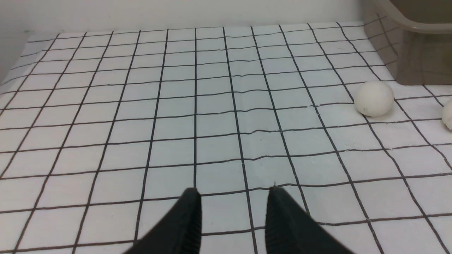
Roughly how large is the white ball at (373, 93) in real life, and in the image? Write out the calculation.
Actual span ~ 3.9 cm
Opposite edges: (373, 81), (373, 116)
Apparent span = 116 - 81 = 35 px
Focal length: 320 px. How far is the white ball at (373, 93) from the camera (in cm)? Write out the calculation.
Depth = focal length * actual span / apparent span = 320 * 3.9 / 35 = 35.7 cm
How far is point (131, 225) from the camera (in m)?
0.27
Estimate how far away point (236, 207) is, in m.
0.28
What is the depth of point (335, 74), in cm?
43.1
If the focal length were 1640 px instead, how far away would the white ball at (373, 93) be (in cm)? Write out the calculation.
Depth = focal length * actual span / apparent span = 1640 * 3.9 / 35 = 182.7 cm
